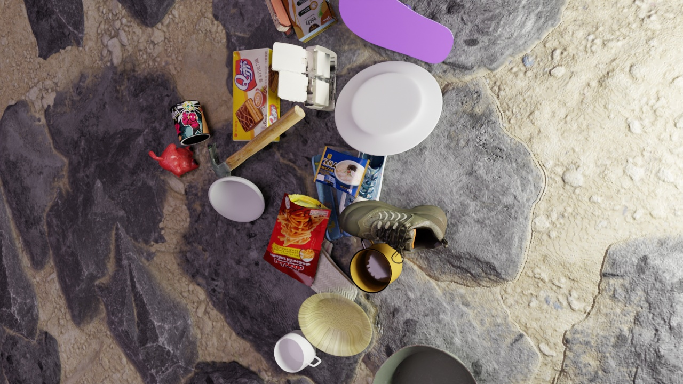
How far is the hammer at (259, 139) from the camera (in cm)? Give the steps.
Edges: (210, 159), (305, 115)
Physical size across the line of sight ≈ 25.9 cm
Size in pixels = sqrt((305 - 210)^2 + (159 - 115)^2) = 105 px
Focal length ≈ 490 px
Depth = focal length * physical size / size in pixels = 490 * 25.9 / 105 = 120.9 cm
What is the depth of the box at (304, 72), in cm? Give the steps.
Edges: (315, 45), (315, 109)
Physical size across the line of sight ≈ 14.8 cm
Size in pixels = 109 - 45 = 64 px
Depth = focal length * physical size / size in pixels = 490 * 14.8 / 64 = 113.3 cm
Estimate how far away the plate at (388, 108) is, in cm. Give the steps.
Edges: (335, 108), (442, 108)
Physical size across the line of sight ≈ 23.7 cm
Size in pixels = 442 - 335 = 107 px
Depth = focal length * physical size / size in pixels = 490 * 23.7 / 107 = 108.5 cm
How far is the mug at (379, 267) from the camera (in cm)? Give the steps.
Edges: (349, 267), (402, 267)
Physical size across the line of sight ≈ 12.2 cm
Size in pixels = 402 - 349 = 53 px
Depth = focal length * physical size / size in pixels = 490 * 12.2 / 53 = 112.8 cm
